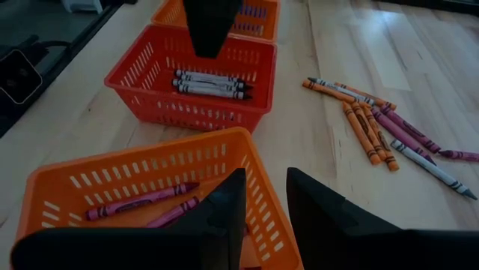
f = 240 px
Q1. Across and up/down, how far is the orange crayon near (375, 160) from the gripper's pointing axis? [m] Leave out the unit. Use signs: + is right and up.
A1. (0.132, -0.059)

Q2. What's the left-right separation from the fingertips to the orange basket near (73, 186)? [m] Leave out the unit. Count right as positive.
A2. -0.134

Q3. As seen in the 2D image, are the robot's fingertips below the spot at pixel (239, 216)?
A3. no

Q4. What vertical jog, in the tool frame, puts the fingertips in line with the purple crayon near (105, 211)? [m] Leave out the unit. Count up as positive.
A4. -0.069

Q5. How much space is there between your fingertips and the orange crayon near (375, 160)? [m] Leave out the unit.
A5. 0.199

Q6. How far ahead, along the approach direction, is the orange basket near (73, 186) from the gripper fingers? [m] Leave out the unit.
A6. 0.057

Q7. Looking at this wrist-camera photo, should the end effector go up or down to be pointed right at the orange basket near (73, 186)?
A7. down

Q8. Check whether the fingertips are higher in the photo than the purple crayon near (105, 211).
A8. yes

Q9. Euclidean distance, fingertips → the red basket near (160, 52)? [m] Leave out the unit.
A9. 0.253

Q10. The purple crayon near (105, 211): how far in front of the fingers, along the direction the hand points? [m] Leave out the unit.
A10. 0.065

